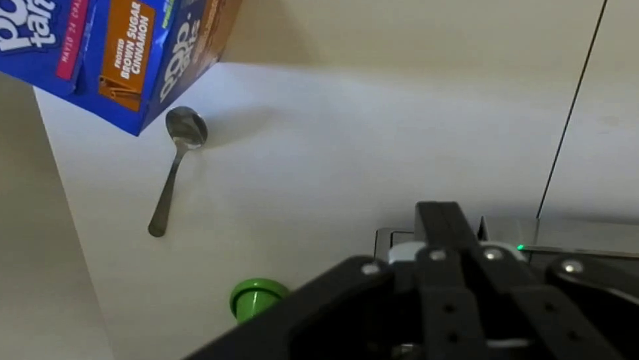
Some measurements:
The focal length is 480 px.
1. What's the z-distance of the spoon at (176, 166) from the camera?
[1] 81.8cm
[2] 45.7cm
2
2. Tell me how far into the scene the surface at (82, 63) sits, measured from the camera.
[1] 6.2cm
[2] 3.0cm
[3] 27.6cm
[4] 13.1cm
3
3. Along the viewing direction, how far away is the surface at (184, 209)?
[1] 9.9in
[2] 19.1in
2
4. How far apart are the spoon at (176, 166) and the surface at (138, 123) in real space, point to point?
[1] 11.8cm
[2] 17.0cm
2
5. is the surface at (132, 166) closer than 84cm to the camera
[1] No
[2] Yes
2
